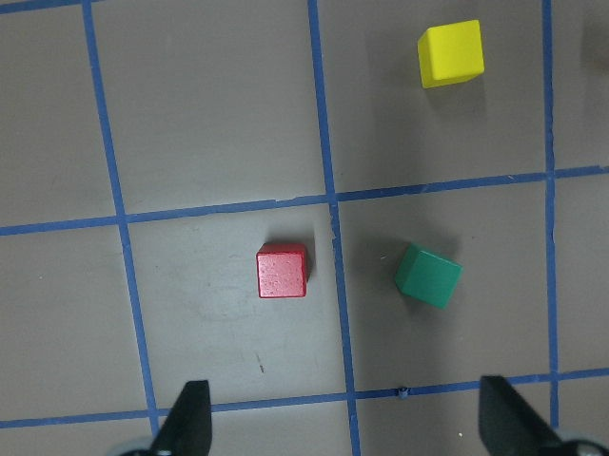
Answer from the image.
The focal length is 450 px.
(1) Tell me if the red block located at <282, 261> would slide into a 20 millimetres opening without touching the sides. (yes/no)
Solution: no
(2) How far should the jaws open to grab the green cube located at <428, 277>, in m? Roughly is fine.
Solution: I'd estimate 0.06 metres.
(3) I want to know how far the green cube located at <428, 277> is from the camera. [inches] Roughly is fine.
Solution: It's 18 inches away.
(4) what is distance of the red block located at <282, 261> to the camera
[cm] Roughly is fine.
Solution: Approximately 46 centimetres.
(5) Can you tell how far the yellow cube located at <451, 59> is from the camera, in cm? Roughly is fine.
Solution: Looks like 42 centimetres.
